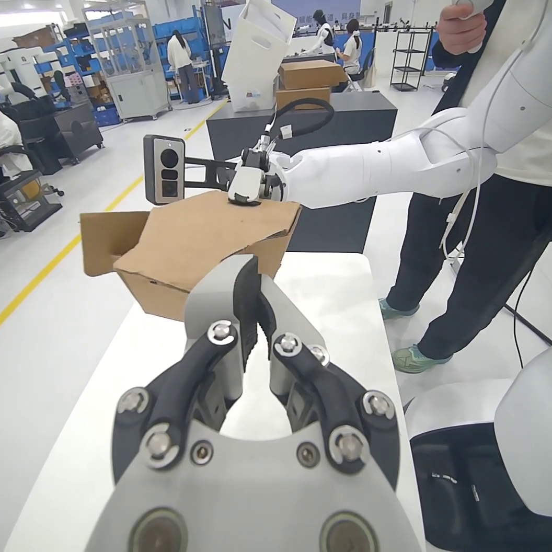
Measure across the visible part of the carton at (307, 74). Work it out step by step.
Real span ≈ 23.9 cm
Endpoints: (280, 77), (344, 71)
Apparent span = sqrt((344 - 280)^2 + (77 - 71)^2) = 64 px
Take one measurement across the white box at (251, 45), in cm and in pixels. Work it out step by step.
Real span ≈ 19.8 cm
Endpoints: (232, 40), (284, 56)
Apparent span = sqrt((284 - 232)^2 + (56 - 40)^2) = 54 px
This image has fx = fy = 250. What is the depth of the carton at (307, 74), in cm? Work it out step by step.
Depth = focal length * real span / apparent span = 250 * 23.9 / 64 = 93.4 cm
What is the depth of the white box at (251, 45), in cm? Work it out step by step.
Depth = focal length * real span / apparent span = 250 * 19.8 / 54 = 91.7 cm
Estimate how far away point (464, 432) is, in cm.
65.6
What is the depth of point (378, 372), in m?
0.453
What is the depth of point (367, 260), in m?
0.657
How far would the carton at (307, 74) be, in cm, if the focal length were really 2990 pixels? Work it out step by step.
Depth = focal length * real span / apparent span = 2990 * 23.9 / 64 = 1116.6 cm
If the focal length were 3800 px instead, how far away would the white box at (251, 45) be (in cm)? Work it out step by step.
Depth = focal length * real span / apparent span = 3800 * 19.8 / 54 = 1393.3 cm
